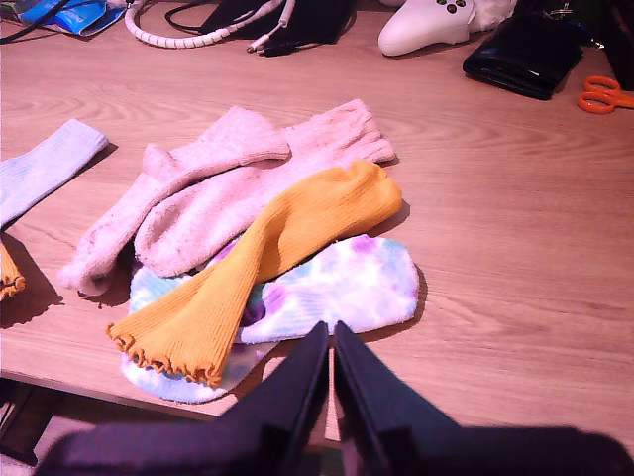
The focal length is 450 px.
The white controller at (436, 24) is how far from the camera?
Roughly 48.1 cm.
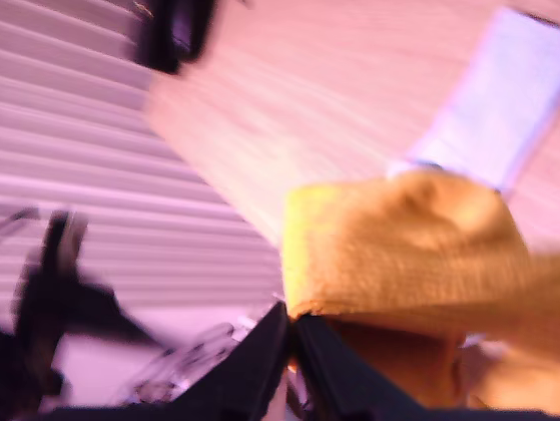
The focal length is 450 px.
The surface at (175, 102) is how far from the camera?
Roughly 72.9 cm.
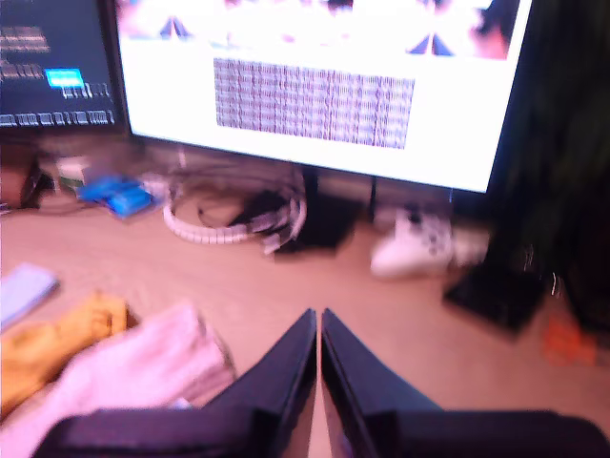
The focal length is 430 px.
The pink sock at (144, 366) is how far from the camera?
Roughly 41.3 cm.
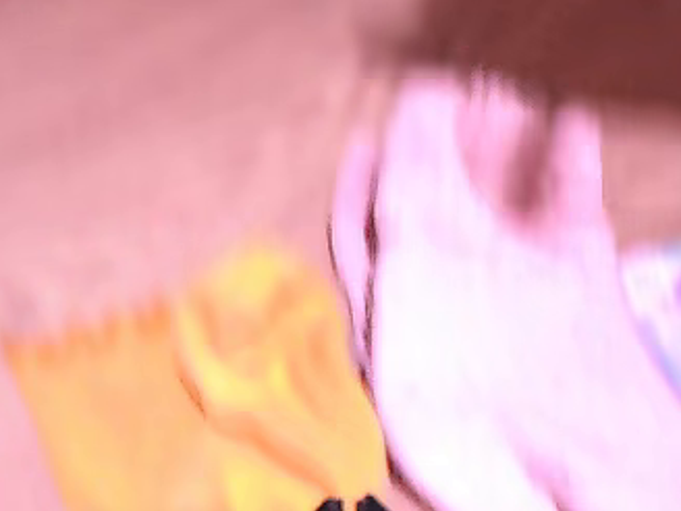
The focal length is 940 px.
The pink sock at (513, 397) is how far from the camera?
Roughly 29.9 cm.
